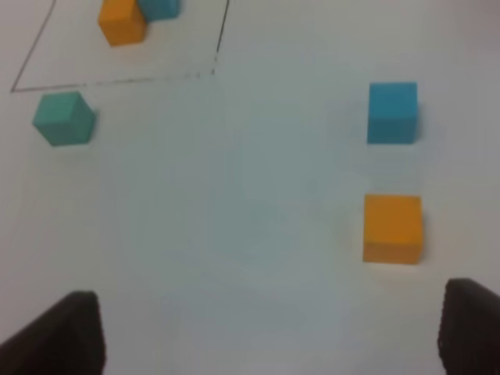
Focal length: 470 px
how far is the blue block at (392, 113) off the gripper centerline, left or right, in cm?
12.4 cm right.

Still short of the blue block at (392, 113) after the jaws advance 10 cm straight ahead? Return a boolean.
True

Estimate the distance from the fingertips to the orange block at (392, 228). Report lengths in cm.
24.4 cm.

